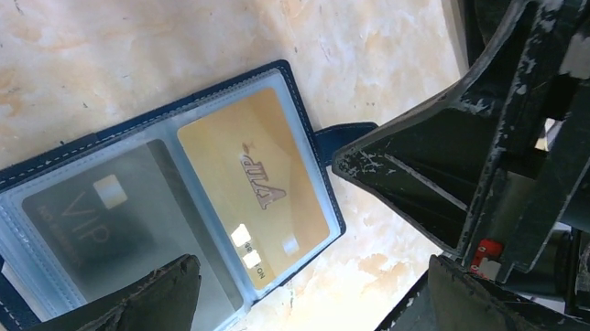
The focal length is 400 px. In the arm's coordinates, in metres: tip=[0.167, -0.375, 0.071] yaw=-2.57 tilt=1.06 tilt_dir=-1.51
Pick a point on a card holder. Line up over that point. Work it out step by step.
Card holder: at (7, 196)
Spot straight below the gripper: (242, 255)
Offset right in the picture ≈ -0.089 m
Offset up in the picture ≈ 0.025 m
Picture right, in the arm's axes = (cos(yaw), sin(yaw)) = (cos(-2.57), sin(-2.57)) = (-0.841, -0.541)
Picture up, in the arm's axes = (-sin(yaw), cos(yaw)) = (0.541, -0.841)
Move = offset right × picture right + offset up × picture up = -0.089 × (-0.841, -0.541) + 0.025 × (0.541, -0.841) = (0.088, 0.027) m
New position = tip + move = (0.167, -0.375) + (0.088, 0.027) = (0.255, -0.348) m
Distance to move = √(0.088² + 0.027²) = 0.092 m
Lined up already (within 0.02 m)? 0.092 ≥ 0.02, so no
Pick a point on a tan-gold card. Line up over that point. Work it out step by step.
Tan-gold card: at (239, 147)
Spot straight below the gripper: (242, 255)
Offset right in the picture ≈ -0.004 m
Offset up in the picture ≈ 0.050 m
Picture right, in the arm's axes = (cos(yaw), sin(yaw)) = (cos(-2.57), sin(-2.57)) = (-0.841, -0.541)
Picture up, in the arm's axes = (-sin(yaw), cos(yaw)) = (0.541, -0.841)
Move = offset right × picture right + offset up × picture up = -0.004 × (-0.841, -0.541) + 0.050 × (0.541, -0.841) = (0.030, -0.040) m
New position = tip + move = (0.167, -0.375) + (0.030, -0.040) = (0.197, -0.415) m
Distance to move = √(0.030² + (-0.040)²) = 0.050 m
Lined up already (within 0.02 m)? 0.050 ≥ 0.02, so no
